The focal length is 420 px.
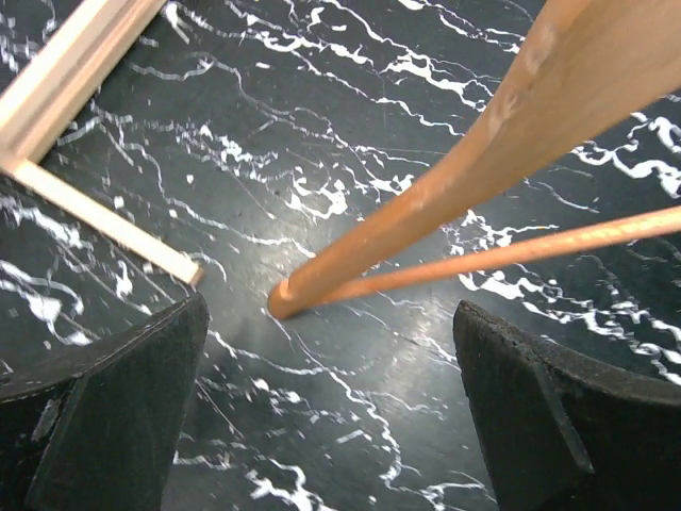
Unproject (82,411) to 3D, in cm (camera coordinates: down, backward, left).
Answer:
(2.9, -7.8, 4.7)

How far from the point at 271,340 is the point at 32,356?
0.479 feet

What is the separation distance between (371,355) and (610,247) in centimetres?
20.7

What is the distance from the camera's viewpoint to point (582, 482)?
0.073 meters

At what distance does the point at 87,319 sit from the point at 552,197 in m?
0.342

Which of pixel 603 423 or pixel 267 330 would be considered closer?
pixel 603 423

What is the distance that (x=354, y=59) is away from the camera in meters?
0.321

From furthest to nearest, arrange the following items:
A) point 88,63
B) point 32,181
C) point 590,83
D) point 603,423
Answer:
1. point 88,63
2. point 32,181
3. point 590,83
4. point 603,423

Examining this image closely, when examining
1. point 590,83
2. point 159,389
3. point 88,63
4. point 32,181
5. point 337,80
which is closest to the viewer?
point 590,83

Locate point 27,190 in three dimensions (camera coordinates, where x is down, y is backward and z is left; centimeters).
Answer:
(-4.5, -27.0, 20.0)

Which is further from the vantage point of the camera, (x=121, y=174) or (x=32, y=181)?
(x=121, y=174)

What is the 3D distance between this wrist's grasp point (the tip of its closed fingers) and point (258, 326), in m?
0.137

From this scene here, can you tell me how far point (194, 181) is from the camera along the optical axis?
28.7 centimetres

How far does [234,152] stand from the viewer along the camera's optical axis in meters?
0.294

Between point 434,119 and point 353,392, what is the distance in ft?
0.691

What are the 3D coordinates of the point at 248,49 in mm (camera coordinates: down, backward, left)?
(-156, -310, 63)

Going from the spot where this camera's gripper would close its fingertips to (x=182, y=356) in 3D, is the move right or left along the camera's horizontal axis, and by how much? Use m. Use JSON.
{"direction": "left", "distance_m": 0.044}

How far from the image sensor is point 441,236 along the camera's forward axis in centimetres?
30.4

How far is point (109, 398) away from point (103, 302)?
0.204 m

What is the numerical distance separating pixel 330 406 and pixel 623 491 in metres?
0.220

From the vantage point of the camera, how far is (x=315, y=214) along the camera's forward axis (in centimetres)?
29.4

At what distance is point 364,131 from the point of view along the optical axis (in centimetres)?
31.1

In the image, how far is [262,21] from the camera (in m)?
0.316

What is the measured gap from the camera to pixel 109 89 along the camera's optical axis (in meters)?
0.290

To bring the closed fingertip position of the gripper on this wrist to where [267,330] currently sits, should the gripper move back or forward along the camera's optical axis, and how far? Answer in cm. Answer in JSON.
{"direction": "forward", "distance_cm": 12.6}

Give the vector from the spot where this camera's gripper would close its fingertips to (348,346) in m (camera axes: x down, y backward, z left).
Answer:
(0.040, -0.131, -0.012)

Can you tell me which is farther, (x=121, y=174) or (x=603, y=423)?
(x=121, y=174)
